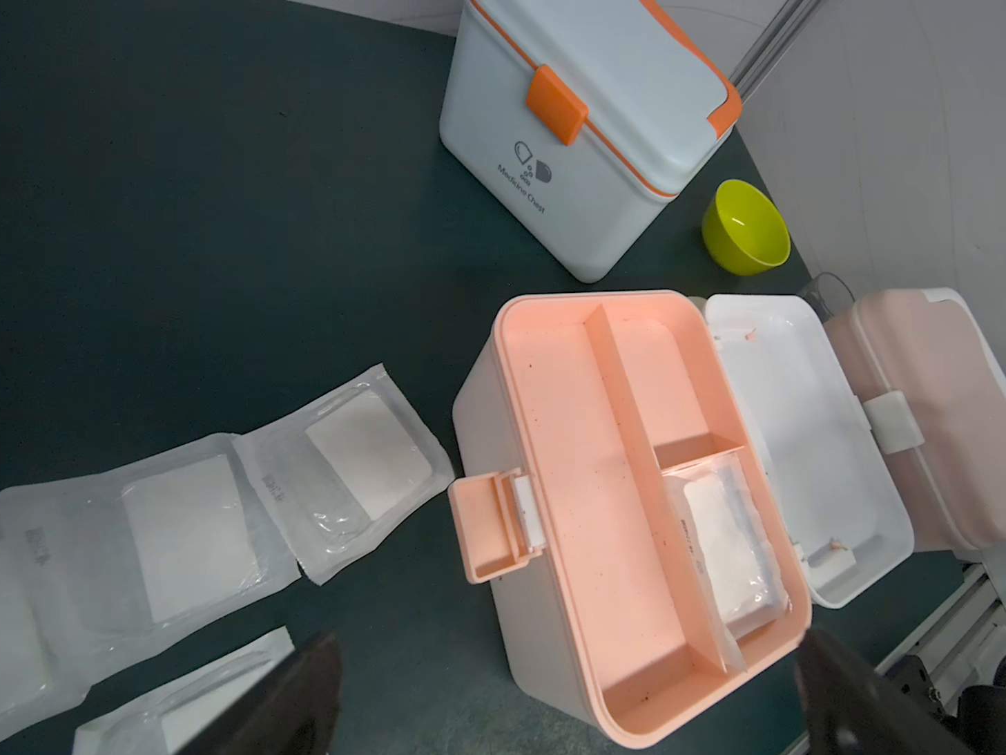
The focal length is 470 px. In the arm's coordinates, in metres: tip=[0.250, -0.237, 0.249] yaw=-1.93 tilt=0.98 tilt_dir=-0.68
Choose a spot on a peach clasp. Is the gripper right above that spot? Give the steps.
Peach clasp: pixel (485, 532)
Going straight down, the gripper lands at: (402, 646)
Error right in the picture ≈ 0.016 m
Error up in the picture ≈ 0.049 m
Picture right, in the arm's axes = (cos(yaw), sin(yaw)) = (cos(-1.93), sin(-1.93)) = (-0.352, -0.936)
Picture up, in the arm's axes = (-sin(yaw), cos(yaw)) = (0.936, -0.352)
Move = error right × picture right + error up × picture up = 0.016 × (-0.352, -0.936) + 0.049 × (0.936, -0.352) = (0.040, -0.032) m
Target = tip + move = (0.250, -0.237) + (0.040, -0.032) = (0.290, -0.269) m
Distance to move = √(0.040² + (-0.032)²) = 0.051 m
Lined up (within 0.02 m)? 0.051 ≥ 0.02, so no
